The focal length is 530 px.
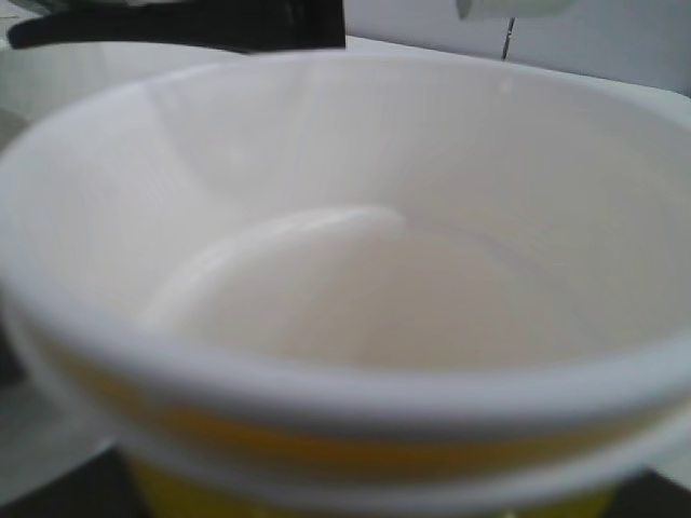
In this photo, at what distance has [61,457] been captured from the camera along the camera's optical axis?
17.7 cm

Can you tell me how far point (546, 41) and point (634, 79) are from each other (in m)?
0.09

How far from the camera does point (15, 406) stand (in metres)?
0.19

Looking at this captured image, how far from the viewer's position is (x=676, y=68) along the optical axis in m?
0.49

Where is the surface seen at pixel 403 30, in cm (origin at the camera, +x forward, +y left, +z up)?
(58.6, -6.3, 23.1)

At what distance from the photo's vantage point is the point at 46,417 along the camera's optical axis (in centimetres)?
18.9

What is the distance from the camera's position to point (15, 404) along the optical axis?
19.4 centimetres

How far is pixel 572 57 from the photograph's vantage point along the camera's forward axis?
53.1 centimetres

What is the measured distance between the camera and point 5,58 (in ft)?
1.06

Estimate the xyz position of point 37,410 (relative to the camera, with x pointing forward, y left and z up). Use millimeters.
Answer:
(191, 110, -60)

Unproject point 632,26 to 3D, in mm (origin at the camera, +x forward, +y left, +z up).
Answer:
(493, -264, 198)

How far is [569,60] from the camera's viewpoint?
1.752ft

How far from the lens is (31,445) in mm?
181
